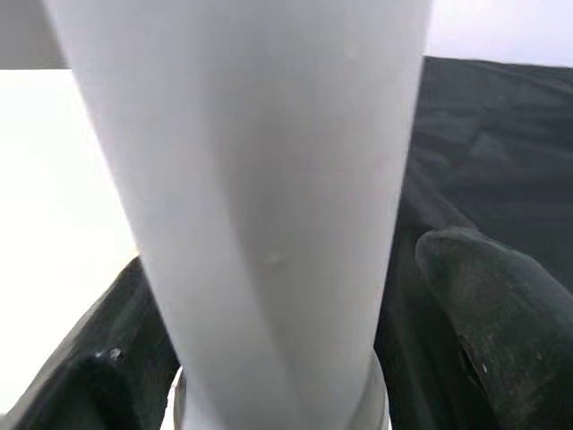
(1) Where along the depth axis is the point at [522, 349], counting from the camera? Measure in millimetres. Reply in plain English.
Solution: Approximately 58 mm.
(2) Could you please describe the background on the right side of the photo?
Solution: Most of the right side is filled by a dark, slightly creased surface, with a pale area above it.
(3) I need to know which of the point at [515, 16] and the point at [268, 197] is farther from the camera. Reply in plain English.
Solution: The point at [515, 16], I'd say.
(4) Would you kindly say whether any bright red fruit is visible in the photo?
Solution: No, there is no bright red fruit in view.
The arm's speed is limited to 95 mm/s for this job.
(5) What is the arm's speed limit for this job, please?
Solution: 95 mm/s
(6) Would you say the point at [522, 272] sits under 38 mm away from the camera? Reply YES or NO.
Solution: NO.
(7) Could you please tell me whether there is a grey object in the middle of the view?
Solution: Yes, there is.
